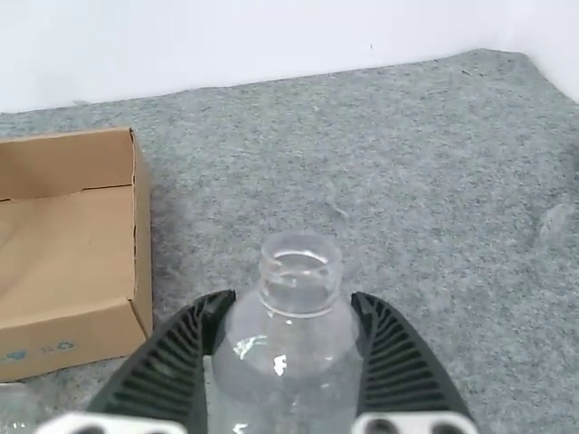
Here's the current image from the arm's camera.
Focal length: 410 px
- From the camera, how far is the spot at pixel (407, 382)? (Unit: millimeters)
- 87 millimeters
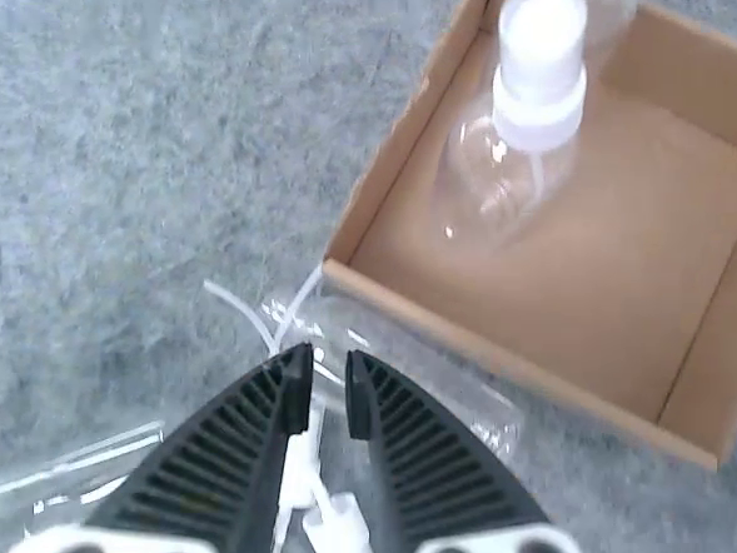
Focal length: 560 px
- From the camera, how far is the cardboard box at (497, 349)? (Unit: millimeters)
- 214 millimeters
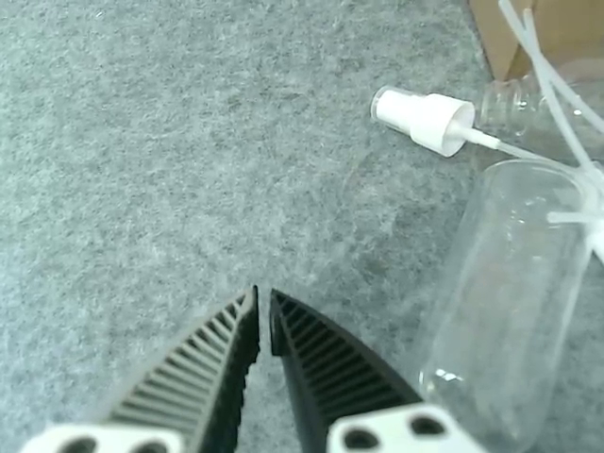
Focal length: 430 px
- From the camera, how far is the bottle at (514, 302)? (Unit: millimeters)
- 158 millimeters
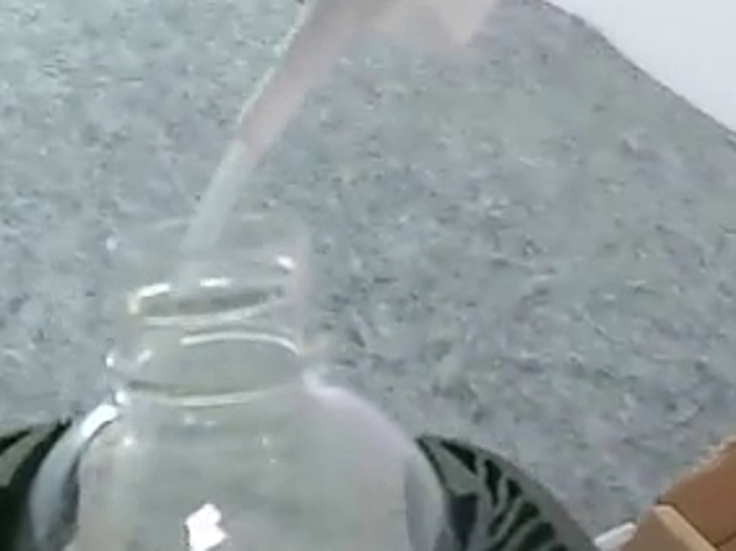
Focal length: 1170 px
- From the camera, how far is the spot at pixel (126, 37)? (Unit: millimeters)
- 432 millimeters
